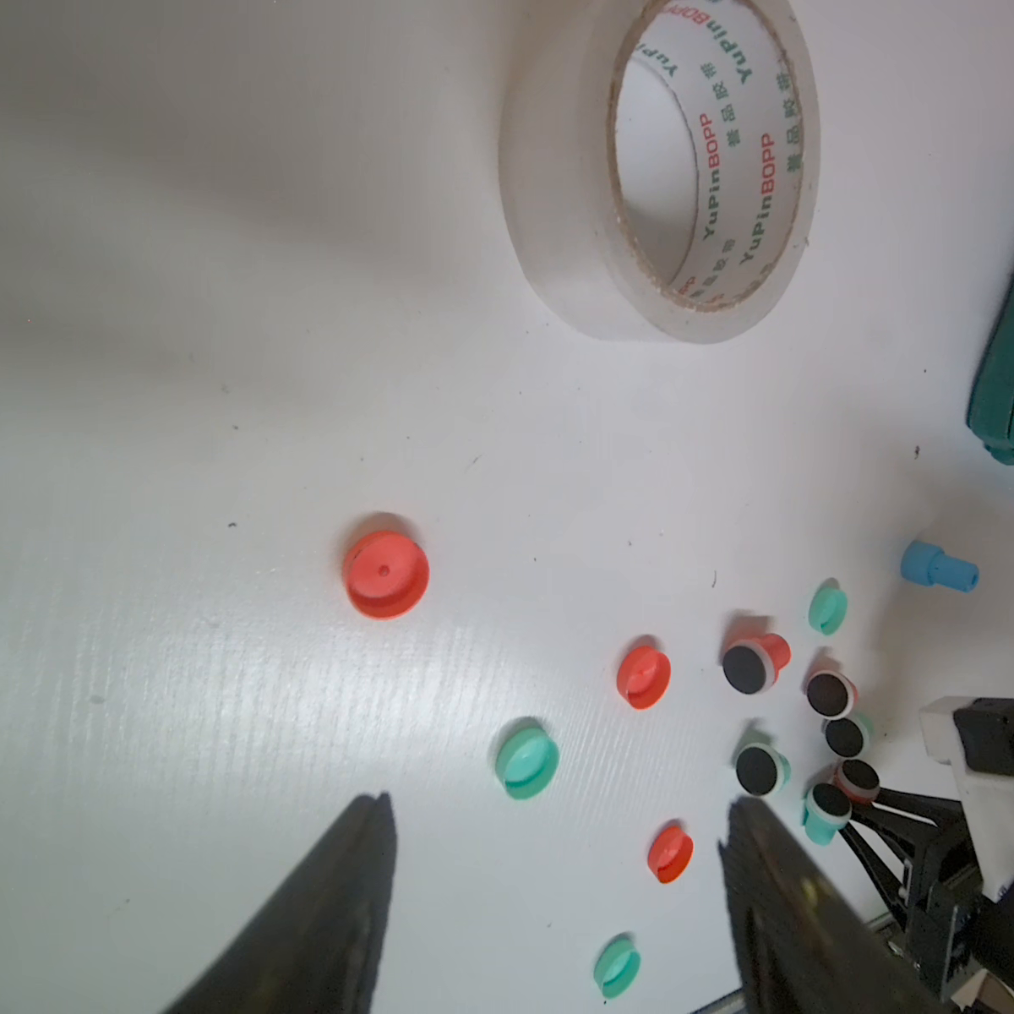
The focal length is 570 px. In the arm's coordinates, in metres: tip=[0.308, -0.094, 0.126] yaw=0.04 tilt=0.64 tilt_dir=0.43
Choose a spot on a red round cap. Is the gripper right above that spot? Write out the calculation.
Red round cap: at (385, 568)
Spot straight below the gripper: (369, 604)
Gap right in the picture ~ 0.006 m
Gap up in the picture ~ 0.010 m
Picture right, in the arm's axes = (cos(yaw), sin(yaw)) = (cos(0.04), sin(0.04)) = (0.999, 0.040)
Picture up, in the arm's axes = (-sin(yaw), cos(yaw)) = (-0.040, 0.999)
Move = gap right * picture right + gap up * picture up = 0.006 * (0.999, 0.040) + 0.010 * (-0.040, 0.999) = (0.006, 0.010) m
New position = tip + move = (0.308, -0.094) + (0.006, 0.010) = (0.314, -0.084) m
Distance to move = sqrt(0.006**2 + 0.010**2) = 0.012 m
Lined up (within 0.02 m)? 0.012 < 0.02, so yes
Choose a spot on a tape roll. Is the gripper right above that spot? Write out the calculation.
Tape roll: at (627, 283)
Spot straight below the gripper: (369, 604)
Gap right in the picture ~ 0.066 m
Gap up in the picture ~ 0.090 m
Picture right, in the arm's axes = (cos(yaw), sin(yaw)) = (cos(0.04), sin(0.04)) = (0.999, 0.040)
Picture up, in the arm's axes = (-sin(yaw), cos(yaw)) = (-0.040, 0.999)
Move = gap right * picture right + gap up * picture up = 0.066 * (0.999, 0.040) + 0.090 * (-0.040, 0.999) = (0.062, 0.093) m
New position = tip + move = (0.308, -0.094) + (0.062, 0.093) = (0.370, -0.001) m
Distance to move = sqrt(0.062**2 + 0.093**2) = 0.112 m
Lined up (within 0.02 m)? 0.112 >= 0.02, so no
